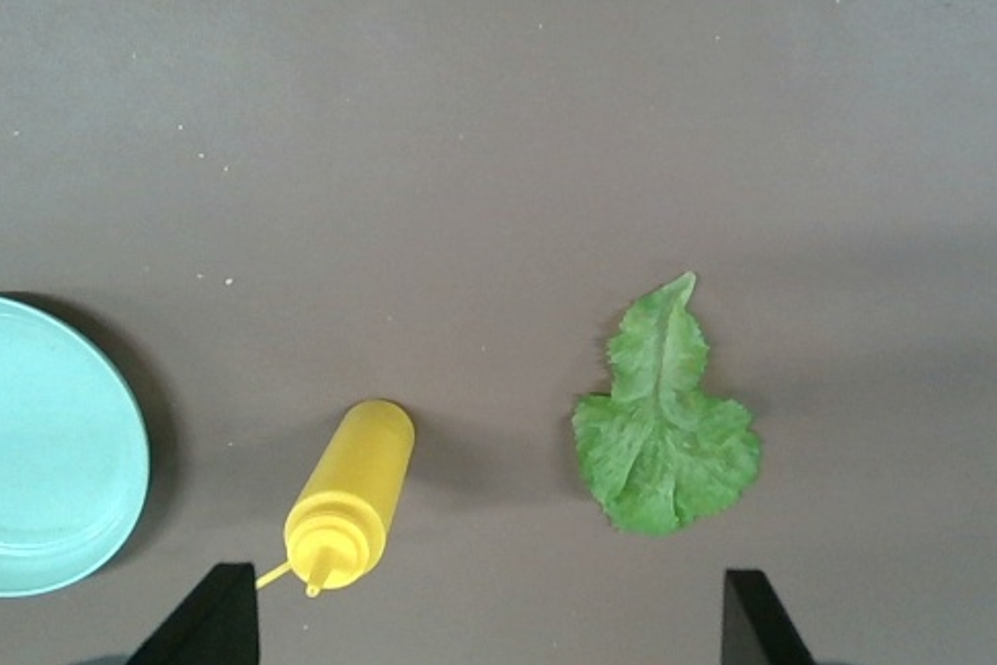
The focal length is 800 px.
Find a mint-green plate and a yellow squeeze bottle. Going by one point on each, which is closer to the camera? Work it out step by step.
Mint-green plate: at (19, 446), depth: about 50.2 cm
Yellow squeeze bottle: at (343, 514), depth: about 36.5 cm
Depths: 36.5 < 50.2
Closer to the camera: yellow squeeze bottle
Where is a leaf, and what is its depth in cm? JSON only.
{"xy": [665, 452], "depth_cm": 50.2}
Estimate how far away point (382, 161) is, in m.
0.472
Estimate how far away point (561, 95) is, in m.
0.465
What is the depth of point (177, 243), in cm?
48.1
